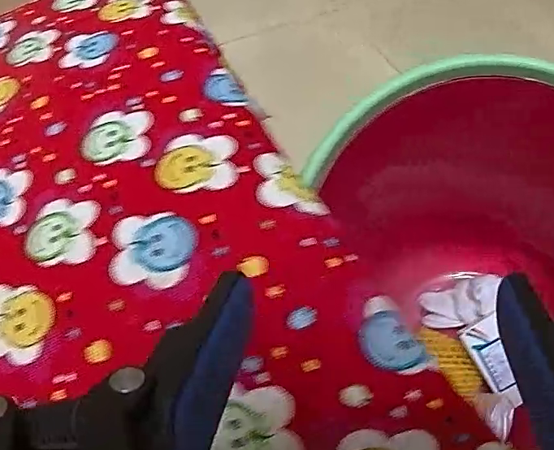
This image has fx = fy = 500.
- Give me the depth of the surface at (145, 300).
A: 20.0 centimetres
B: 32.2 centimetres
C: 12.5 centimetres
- A
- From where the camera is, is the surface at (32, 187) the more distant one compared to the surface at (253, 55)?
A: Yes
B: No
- B
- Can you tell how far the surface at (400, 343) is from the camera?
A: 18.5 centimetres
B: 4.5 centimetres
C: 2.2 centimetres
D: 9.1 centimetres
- A
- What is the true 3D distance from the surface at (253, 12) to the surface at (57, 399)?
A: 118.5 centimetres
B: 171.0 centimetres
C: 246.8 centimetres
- A
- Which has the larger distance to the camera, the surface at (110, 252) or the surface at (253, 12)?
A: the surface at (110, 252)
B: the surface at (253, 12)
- B
